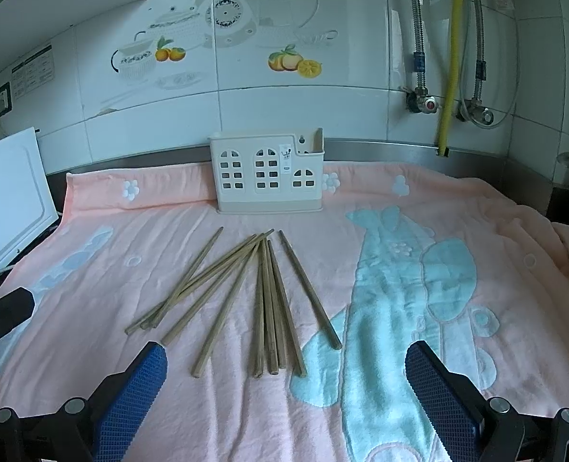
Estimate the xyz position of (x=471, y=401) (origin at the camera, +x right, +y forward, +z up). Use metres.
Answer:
(0.053, 0.059, -0.046)

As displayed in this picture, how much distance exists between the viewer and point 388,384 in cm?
21.5

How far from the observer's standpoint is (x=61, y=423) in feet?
0.153

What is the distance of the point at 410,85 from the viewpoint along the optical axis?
19.75 inches

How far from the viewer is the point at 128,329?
0.281 metres

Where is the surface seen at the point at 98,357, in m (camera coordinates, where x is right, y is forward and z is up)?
(-0.196, 0.243, -0.128)

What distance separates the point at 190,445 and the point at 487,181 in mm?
712

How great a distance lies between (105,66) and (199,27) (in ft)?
0.732

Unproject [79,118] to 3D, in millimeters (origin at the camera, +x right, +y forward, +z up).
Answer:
(-471, 530, 276)

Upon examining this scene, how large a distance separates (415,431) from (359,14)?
2.072 ft

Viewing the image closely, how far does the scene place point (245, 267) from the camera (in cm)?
37.4

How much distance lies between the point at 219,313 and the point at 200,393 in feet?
0.336

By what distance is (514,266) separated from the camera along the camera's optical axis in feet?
1.128

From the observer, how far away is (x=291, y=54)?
48.7 cm

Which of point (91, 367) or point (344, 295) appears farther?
point (344, 295)

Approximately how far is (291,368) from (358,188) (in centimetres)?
40.8

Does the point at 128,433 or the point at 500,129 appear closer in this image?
the point at 128,433

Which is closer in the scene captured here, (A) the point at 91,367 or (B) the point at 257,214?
(A) the point at 91,367

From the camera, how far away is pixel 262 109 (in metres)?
0.540

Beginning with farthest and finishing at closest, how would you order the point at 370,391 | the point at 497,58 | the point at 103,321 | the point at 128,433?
1. the point at 497,58
2. the point at 103,321
3. the point at 370,391
4. the point at 128,433

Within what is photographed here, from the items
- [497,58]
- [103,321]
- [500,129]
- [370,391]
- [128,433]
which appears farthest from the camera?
[500,129]

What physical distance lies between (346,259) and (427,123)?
1.220 feet

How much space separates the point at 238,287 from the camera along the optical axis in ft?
1.120
